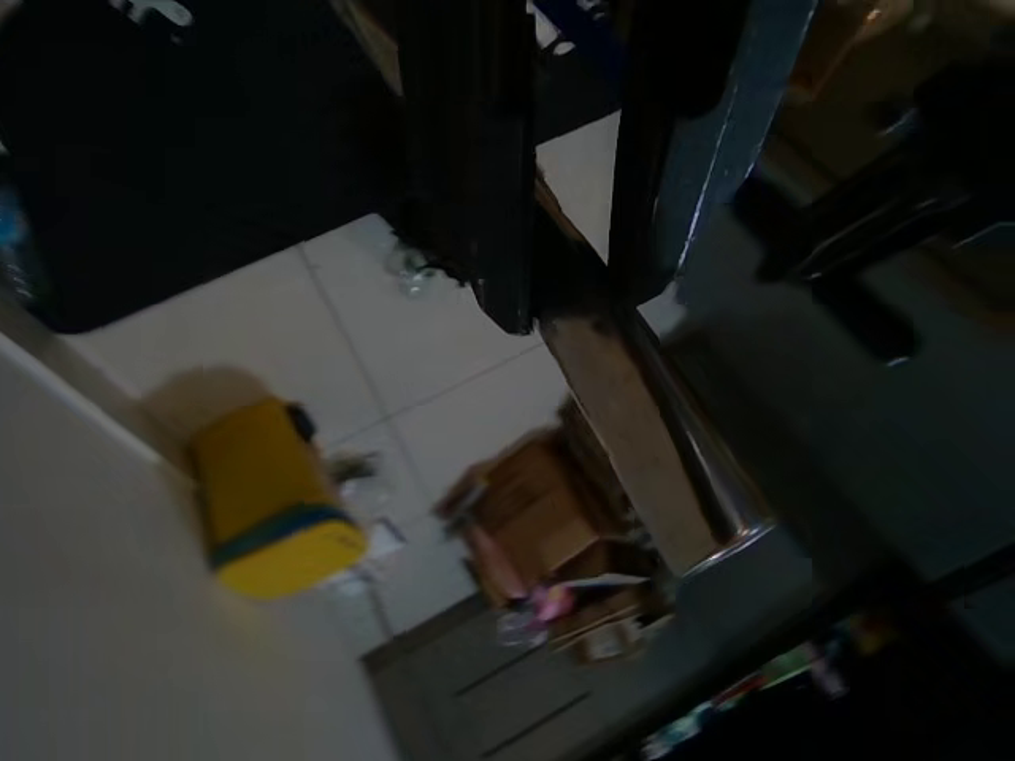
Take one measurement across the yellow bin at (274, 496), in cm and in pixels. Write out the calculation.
Real size: about 19.3 cm
Endpoints: (206, 531), (324, 472)
Apparent size = sqrt((324 - 206)^2 + (531 - 472)^2) = 132 px
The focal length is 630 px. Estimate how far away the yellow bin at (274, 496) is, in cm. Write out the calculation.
Distance = focal length * real size / apparent size = 630 * 19.3 / 132 = 92.1 cm
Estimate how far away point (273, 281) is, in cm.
88.2
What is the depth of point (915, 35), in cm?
107.9
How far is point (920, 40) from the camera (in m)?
1.068
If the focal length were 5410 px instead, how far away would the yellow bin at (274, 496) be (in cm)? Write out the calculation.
Distance = focal length * real size / apparent size = 5410 * 19.3 / 132 = 791.0 cm
